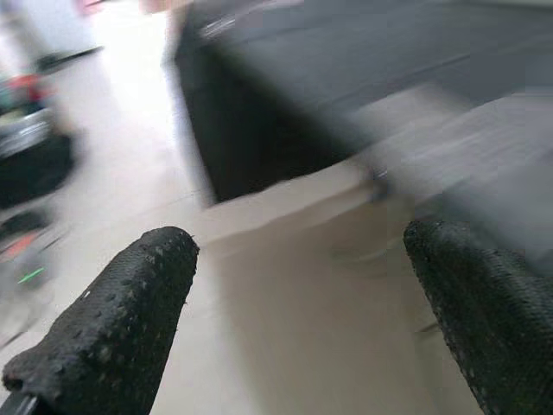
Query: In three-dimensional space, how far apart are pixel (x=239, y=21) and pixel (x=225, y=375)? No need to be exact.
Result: My estimate is 717 millimetres.
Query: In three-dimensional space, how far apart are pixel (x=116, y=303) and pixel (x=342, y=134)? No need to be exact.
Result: My estimate is 198 millimetres.
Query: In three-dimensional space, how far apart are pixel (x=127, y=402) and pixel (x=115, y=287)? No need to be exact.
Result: My estimate is 21 millimetres.
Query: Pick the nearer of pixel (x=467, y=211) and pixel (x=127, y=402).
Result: Closer: pixel (x=127, y=402)
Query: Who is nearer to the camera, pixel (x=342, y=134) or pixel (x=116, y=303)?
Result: Pretty sure it's pixel (x=116, y=303).
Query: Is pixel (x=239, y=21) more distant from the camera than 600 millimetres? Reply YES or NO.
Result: NO.
